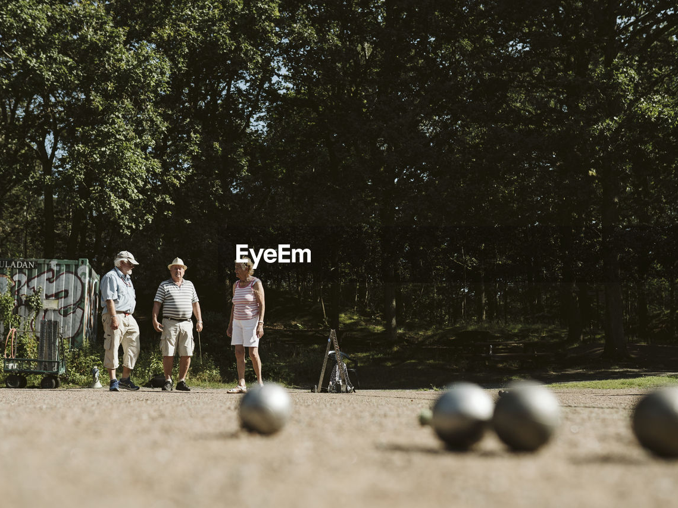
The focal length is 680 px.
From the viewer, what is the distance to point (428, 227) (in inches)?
975

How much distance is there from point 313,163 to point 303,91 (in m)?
2.91

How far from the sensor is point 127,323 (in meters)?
11.5

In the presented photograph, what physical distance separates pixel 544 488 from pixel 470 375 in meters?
19.0

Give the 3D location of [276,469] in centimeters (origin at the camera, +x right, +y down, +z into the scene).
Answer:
(-39, 134, 427)

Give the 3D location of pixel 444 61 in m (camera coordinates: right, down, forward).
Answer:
(3.84, -6.98, 24.81)

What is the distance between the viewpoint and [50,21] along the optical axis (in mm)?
19262

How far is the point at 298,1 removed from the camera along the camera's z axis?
86.7 ft

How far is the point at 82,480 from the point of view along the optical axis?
152 inches

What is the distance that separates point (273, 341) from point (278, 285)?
12142 mm

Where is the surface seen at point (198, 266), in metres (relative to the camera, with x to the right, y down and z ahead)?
(-5.08, 0.46, 24.68)

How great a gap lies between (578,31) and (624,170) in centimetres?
518

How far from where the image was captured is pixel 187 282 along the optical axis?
11.6 m

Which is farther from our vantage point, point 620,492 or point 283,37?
point 283,37

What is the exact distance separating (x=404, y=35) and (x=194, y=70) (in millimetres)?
7726

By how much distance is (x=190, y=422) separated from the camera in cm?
668

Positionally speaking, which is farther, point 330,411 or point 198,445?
point 330,411

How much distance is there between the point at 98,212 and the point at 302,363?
7592 mm

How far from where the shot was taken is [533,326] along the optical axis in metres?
36.7

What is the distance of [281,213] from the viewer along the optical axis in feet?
87.2

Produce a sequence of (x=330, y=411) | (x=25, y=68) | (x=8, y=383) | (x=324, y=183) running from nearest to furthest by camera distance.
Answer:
(x=330, y=411) → (x=8, y=383) → (x=25, y=68) → (x=324, y=183)

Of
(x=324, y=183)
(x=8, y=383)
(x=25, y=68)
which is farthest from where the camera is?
(x=324, y=183)
